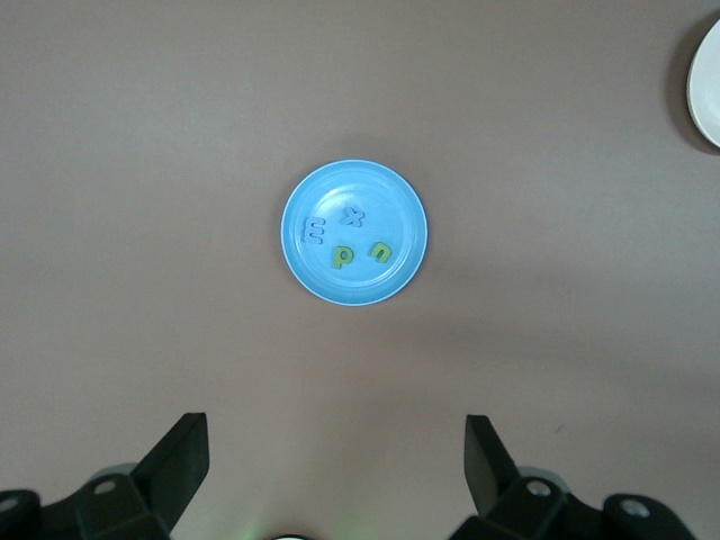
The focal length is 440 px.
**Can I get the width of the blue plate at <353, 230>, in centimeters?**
19.9 cm.

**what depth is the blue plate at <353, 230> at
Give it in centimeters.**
61.6 cm.

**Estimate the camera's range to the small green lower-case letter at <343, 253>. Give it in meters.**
0.618 m.

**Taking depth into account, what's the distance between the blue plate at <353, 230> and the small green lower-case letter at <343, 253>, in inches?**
1.4 in.

